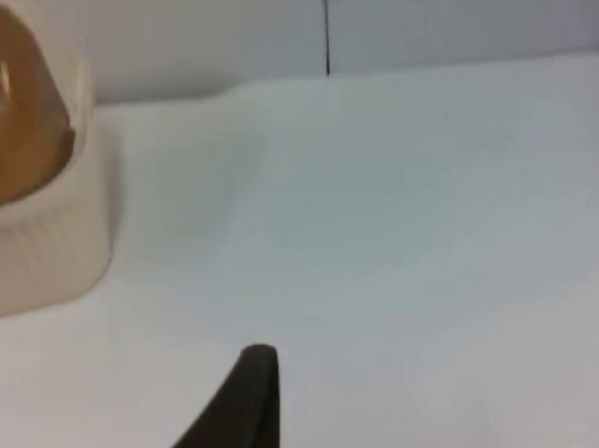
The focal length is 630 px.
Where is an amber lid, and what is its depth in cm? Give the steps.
Pixel: (23, 123)
Opposite edges: (24, 26), (24, 195)
Apparent span = 195 − 26 = 169 px
Real span ≈ 13.1 cm
Distance = focal length × real span ÷ apparent span = 630 × 13.1 ÷ 169 = 48.8 cm
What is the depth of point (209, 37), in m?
0.783
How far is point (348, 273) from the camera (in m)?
0.569
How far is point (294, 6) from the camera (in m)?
0.762
